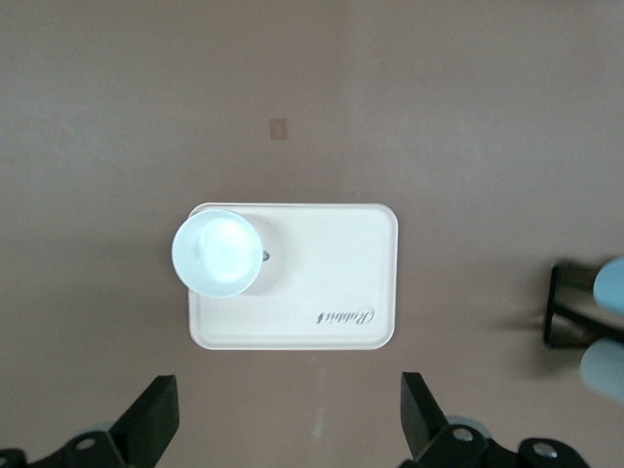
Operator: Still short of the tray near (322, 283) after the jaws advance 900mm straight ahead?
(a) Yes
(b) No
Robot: (b) No
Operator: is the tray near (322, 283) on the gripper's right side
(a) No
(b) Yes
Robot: (b) Yes
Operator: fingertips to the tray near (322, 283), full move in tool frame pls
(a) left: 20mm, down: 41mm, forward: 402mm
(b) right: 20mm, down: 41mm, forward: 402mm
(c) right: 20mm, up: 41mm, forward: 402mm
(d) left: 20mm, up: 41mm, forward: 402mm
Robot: (b) right: 20mm, down: 41mm, forward: 402mm
